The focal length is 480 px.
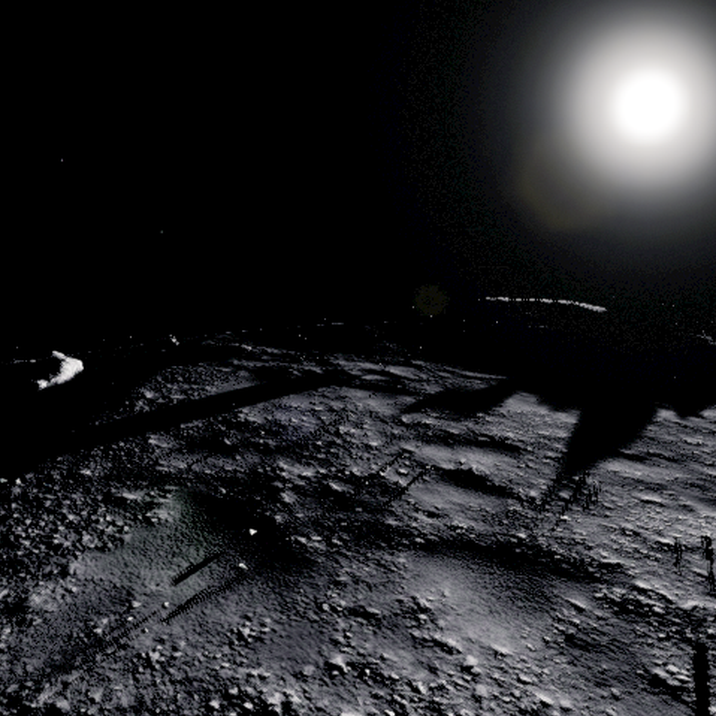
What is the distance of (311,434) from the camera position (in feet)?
16.3

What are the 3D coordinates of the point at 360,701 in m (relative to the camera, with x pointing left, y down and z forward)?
(-0.01, 1.30, 1.81)

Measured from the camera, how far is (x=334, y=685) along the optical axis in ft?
6.18

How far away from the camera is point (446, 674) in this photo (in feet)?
6.42

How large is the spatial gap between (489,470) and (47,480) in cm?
358

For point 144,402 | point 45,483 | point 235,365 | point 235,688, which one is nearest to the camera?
point 235,688

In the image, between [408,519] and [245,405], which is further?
[245,405]

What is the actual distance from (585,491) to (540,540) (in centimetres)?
113

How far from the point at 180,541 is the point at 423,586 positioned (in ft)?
4.81

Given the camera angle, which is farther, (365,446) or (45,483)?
(365,446)

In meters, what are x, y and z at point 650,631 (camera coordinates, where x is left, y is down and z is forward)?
(-1.41, 1.32, 2.27)

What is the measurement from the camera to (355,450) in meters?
4.58

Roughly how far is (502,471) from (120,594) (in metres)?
3.13

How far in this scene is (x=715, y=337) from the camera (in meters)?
17.3

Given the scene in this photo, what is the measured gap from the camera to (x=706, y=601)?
2.51m

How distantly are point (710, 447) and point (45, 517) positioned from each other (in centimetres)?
644

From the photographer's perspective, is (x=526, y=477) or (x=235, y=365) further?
(x=235, y=365)

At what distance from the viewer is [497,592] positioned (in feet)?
8.31

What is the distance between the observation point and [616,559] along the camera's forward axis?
291 cm

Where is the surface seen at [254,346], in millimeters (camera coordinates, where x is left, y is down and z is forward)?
(2179, -224, 10259)

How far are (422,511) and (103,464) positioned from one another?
8.55ft

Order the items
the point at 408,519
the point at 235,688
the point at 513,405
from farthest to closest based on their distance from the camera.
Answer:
1. the point at 513,405
2. the point at 408,519
3. the point at 235,688

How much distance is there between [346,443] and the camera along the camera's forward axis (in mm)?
4763
